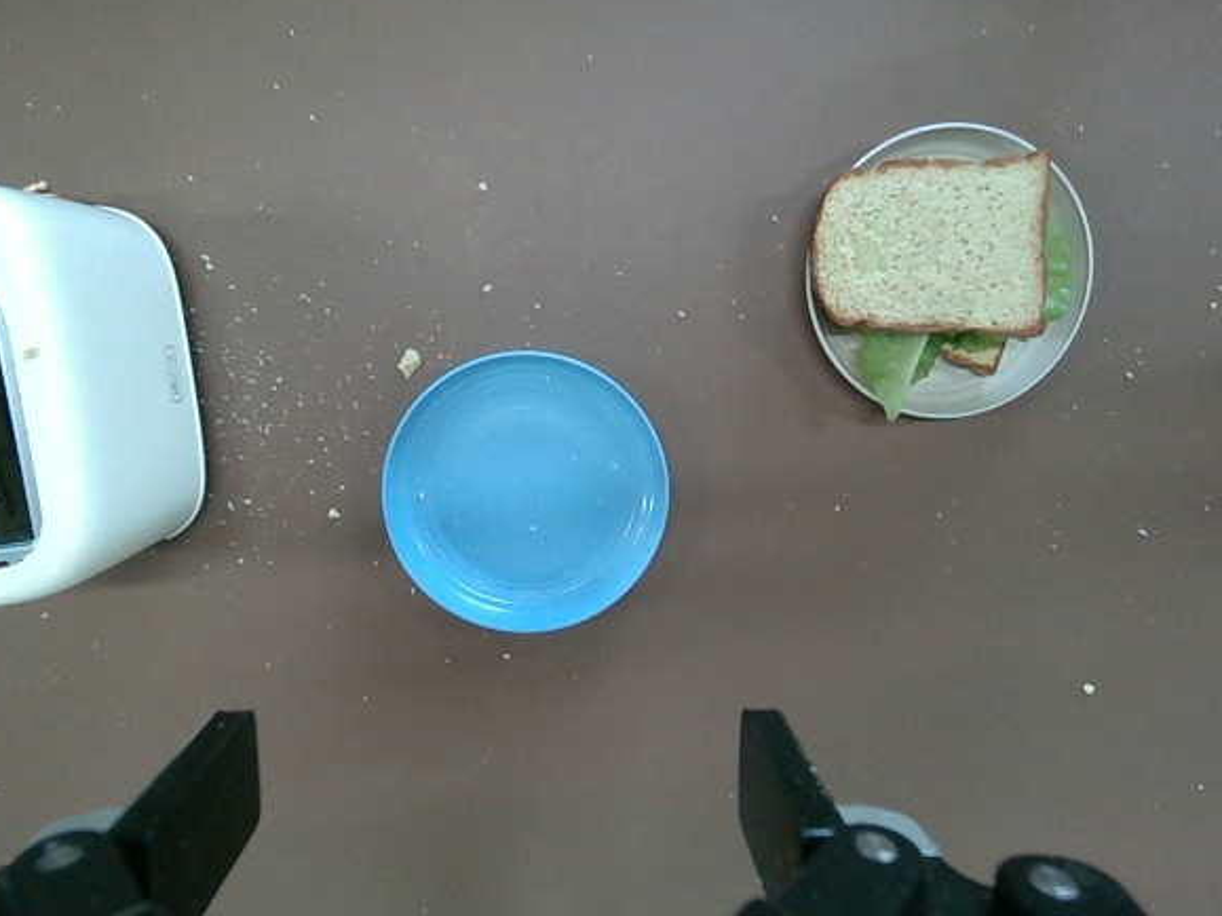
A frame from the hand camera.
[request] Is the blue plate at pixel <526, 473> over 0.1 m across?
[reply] Yep
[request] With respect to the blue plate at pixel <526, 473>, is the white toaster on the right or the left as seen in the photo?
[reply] left
